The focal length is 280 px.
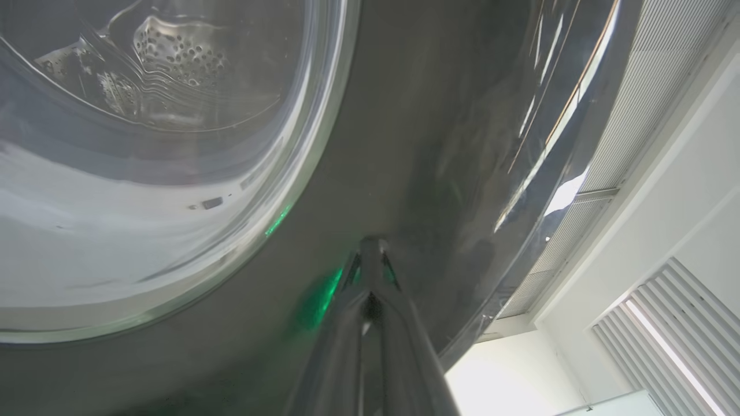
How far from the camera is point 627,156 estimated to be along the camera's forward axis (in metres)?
1.53

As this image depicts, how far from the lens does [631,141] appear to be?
1464 mm

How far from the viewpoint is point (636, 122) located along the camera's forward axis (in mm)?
1387

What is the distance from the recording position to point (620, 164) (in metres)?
1.57
